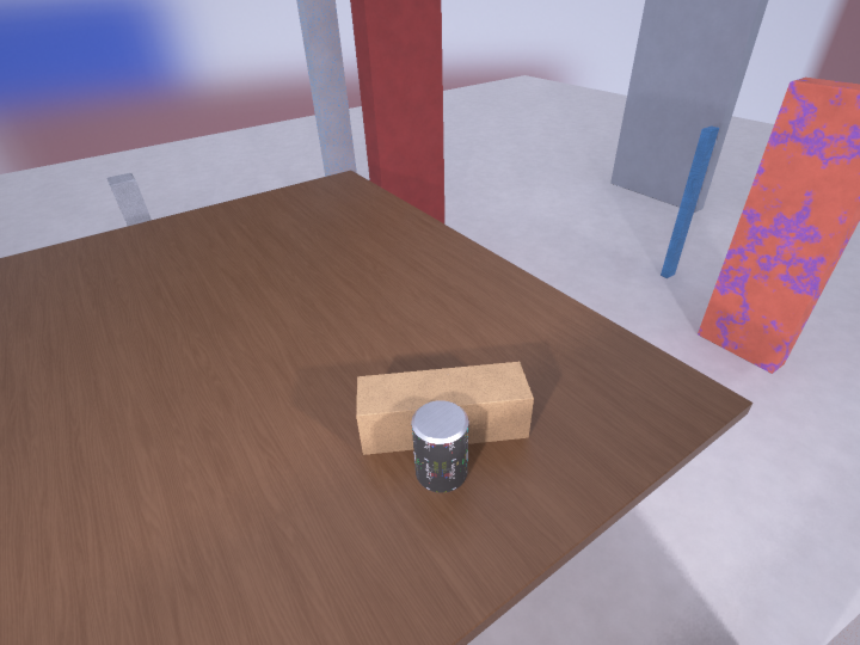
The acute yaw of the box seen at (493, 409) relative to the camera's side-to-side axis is 6 deg.
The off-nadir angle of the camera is 54 deg.
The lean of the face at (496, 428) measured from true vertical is 0 deg.
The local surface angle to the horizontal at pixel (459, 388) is 0 deg.
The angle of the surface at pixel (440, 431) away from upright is 90 deg.
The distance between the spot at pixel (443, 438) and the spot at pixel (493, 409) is 12 centimetres.
